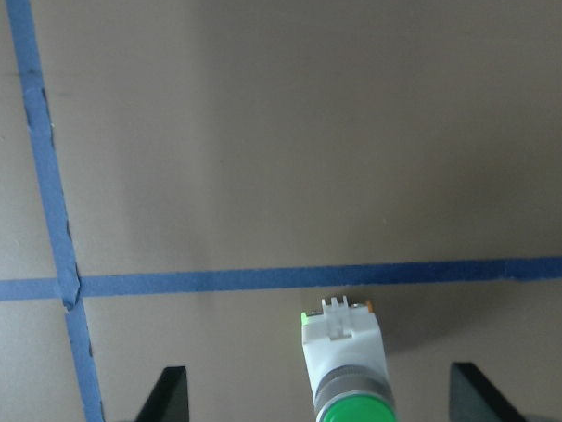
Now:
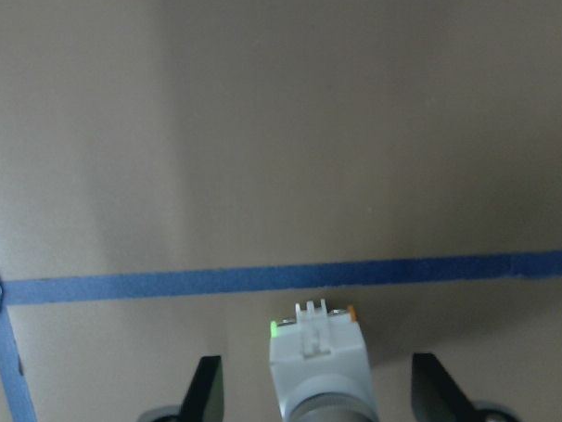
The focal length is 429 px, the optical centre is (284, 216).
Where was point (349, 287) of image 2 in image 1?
[366, 286]
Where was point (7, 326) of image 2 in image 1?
[82, 314]
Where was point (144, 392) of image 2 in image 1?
[192, 373]
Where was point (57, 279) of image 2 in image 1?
[126, 275]
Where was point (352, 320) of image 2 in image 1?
[370, 311]
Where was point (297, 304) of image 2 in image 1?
[323, 300]
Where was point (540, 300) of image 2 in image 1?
[530, 300]
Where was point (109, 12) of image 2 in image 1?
[178, 62]
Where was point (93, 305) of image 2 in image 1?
[153, 298]
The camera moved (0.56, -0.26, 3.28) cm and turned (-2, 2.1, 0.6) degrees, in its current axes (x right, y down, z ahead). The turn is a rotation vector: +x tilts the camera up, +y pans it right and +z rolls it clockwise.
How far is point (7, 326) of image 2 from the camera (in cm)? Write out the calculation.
In image 1: (82, 314)
Lens distortion: small
With the camera's turn undone = (82, 314) rotated by (2, -2.1, -0.6) degrees = (65, 302)
Parallax in x = 65 − 7 = 58 px
Pixels from centre = 65 − 284 = -219 px
Depth = (focal length × move right − pixels from centre × move ahead) ÷ parallax = (429 × 0.56 − (-219) × 3.28) ÷ 58 = (240.24 − (-718.32)) ÷ 58 = 958.56 ÷ 58 = 16.5 cm
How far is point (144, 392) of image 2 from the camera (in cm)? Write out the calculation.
In image 1: (192, 373)
Lens distortion: small
With the camera's turn undone = (192, 373) rotated by (2, -2.1, -0.6) degrees = (178, 358)
Parallax in x = 178 − 144 = 34 px
Pixels from centre = 178 − 284 = -106 px
Depth = (focal length × move right − pixels from centre × move ahead) ÷ parallax = (429 × 0.56 − (-106) × 3.28) ÷ 34 = (240.24 − (-347.68)) ÷ 34 = 587.92 ÷ 34 = 17.3 cm
